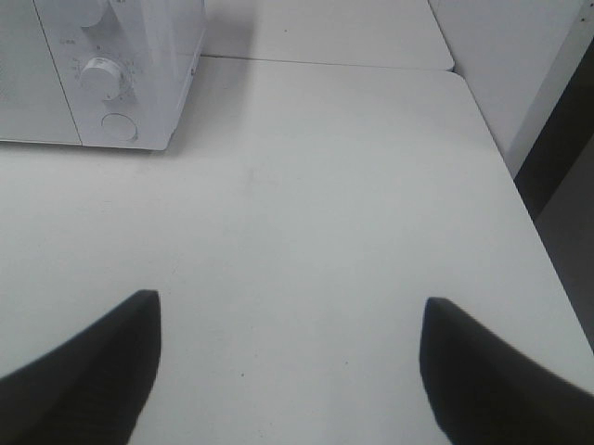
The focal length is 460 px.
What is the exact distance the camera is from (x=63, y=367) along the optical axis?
0.078 metres

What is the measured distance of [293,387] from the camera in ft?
1.148

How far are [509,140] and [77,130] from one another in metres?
0.499

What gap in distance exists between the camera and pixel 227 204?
18.92 inches

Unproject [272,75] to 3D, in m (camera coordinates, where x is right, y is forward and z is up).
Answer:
(-0.035, 0.659, 0.184)

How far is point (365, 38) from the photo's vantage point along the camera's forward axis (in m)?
0.744

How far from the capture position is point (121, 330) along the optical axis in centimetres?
9.2

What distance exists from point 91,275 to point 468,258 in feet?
1.139

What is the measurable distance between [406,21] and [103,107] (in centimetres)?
54.0

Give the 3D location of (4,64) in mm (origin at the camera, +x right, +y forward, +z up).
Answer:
(-276, 442, 133)

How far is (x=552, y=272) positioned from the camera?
17.49 inches

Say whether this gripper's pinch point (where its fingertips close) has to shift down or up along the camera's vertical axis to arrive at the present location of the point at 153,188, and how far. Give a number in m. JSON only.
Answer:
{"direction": "up", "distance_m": 0.049}

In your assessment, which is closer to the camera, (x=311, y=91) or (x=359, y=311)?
(x=359, y=311)

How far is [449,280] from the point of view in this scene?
42.8cm

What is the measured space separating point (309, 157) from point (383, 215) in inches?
4.61

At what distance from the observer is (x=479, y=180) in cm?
53.0

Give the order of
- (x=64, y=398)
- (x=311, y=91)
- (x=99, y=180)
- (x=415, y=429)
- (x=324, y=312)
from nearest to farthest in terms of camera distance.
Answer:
(x=64, y=398)
(x=415, y=429)
(x=324, y=312)
(x=99, y=180)
(x=311, y=91)

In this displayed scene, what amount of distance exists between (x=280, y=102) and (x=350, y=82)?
4.43 inches

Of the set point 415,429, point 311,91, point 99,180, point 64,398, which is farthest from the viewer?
point 311,91

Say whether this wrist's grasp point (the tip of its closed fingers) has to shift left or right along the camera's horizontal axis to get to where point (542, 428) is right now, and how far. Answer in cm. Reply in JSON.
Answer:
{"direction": "right", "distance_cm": 3.7}

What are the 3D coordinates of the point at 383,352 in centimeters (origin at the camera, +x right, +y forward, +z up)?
(6.9, 37.4, -11.8)

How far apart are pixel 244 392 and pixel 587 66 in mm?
501

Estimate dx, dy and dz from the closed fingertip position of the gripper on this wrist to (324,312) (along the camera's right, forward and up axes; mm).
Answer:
(23, 276, -61)

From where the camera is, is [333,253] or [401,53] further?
[401,53]

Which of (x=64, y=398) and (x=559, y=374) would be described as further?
(x=559, y=374)

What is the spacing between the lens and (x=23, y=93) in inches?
18.25

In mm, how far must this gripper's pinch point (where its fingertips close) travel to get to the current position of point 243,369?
260
